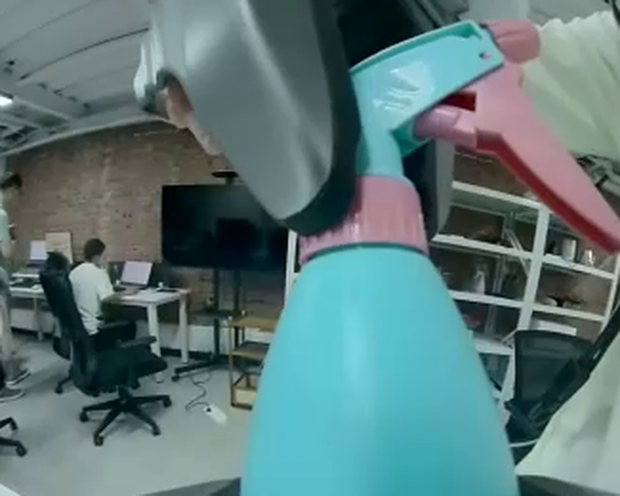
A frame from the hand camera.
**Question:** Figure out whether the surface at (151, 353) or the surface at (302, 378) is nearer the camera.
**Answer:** the surface at (302, 378)

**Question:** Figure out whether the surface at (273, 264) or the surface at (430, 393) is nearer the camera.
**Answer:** the surface at (430, 393)

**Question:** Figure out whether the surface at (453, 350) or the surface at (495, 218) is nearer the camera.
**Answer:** the surface at (453, 350)

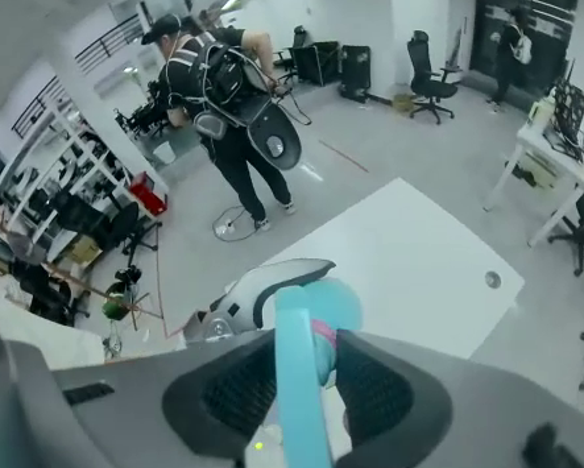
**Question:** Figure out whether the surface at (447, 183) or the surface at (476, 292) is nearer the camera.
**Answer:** the surface at (476, 292)

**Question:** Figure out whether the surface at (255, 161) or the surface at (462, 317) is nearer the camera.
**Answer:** the surface at (462, 317)

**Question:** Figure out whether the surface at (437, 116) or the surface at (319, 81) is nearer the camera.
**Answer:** the surface at (437, 116)

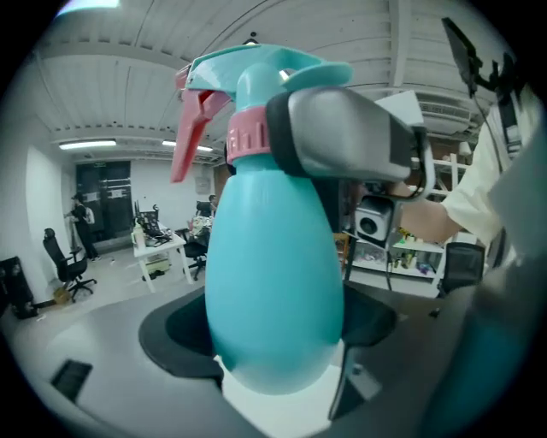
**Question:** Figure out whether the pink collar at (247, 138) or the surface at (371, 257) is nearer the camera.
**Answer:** the pink collar at (247, 138)

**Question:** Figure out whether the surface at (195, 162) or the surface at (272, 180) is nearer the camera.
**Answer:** the surface at (272, 180)

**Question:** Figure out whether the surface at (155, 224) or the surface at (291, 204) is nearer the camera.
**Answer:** the surface at (291, 204)

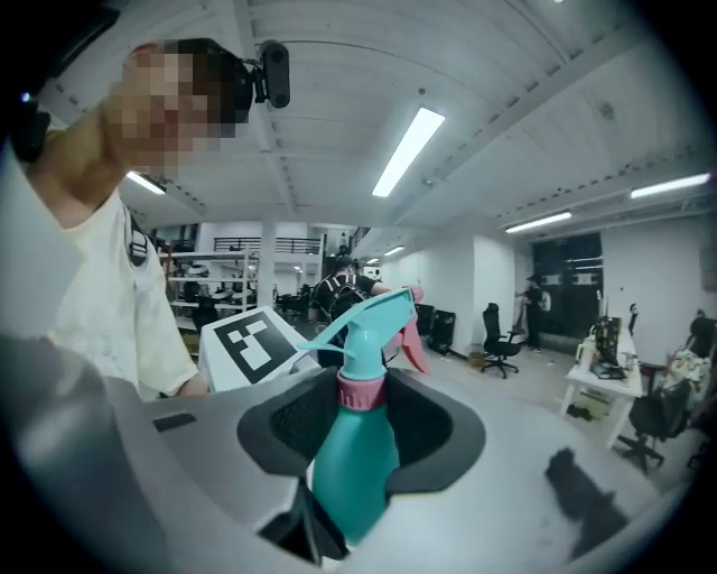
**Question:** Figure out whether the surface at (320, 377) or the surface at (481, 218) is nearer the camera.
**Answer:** the surface at (320, 377)

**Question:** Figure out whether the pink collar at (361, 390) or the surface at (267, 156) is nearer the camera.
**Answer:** the pink collar at (361, 390)

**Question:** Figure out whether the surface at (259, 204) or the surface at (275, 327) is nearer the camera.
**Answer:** the surface at (275, 327)

